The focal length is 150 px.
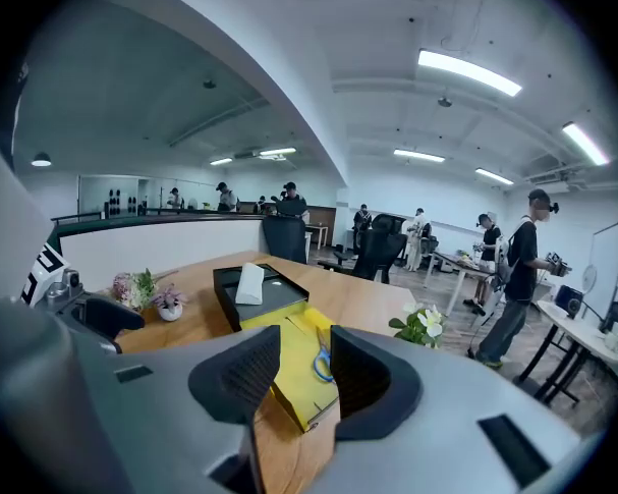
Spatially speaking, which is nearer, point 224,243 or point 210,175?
point 224,243

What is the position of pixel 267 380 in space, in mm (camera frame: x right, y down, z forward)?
(-29, 93, 84)

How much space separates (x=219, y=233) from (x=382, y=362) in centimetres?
88.9

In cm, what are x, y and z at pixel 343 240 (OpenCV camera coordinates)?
(112.9, -20.1, 496.1)

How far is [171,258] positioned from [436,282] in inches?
175.53

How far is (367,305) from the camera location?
520 millimetres

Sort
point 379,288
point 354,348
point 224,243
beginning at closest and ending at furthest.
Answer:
point 354,348 < point 379,288 < point 224,243

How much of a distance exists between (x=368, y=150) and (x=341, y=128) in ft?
5.02

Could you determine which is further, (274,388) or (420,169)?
(420,169)

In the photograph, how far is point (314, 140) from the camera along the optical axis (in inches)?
76.75

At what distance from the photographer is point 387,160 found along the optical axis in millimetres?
4069

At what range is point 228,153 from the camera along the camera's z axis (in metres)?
4.80

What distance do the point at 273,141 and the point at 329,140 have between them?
8.601 feet

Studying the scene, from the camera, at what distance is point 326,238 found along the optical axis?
5.27 metres

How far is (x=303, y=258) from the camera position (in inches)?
56.47

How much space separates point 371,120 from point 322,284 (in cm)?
395.9

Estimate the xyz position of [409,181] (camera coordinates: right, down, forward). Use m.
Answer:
(2.971, -1.933, 3.927)

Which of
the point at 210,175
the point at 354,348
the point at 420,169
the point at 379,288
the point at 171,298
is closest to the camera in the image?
the point at 354,348

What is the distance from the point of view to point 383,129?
303.8 centimetres

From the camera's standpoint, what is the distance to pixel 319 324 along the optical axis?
1.229ft

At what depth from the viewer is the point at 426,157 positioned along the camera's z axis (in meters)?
2.90

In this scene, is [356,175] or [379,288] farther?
[356,175]

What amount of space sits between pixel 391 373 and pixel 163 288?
633mm
